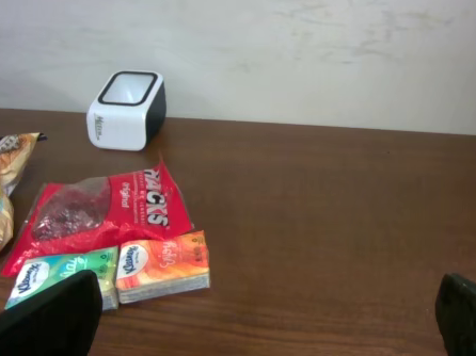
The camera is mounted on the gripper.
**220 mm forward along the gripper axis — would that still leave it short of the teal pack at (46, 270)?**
no

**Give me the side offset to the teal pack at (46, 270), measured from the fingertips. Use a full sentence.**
In the left-right direction, the teal pack at (46, 270) is displaced from the claw by 17.9 cm left.

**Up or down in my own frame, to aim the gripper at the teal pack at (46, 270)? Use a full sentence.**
In the gripper frame, the vertical direction toward the teal pack at (46, 270) is down.

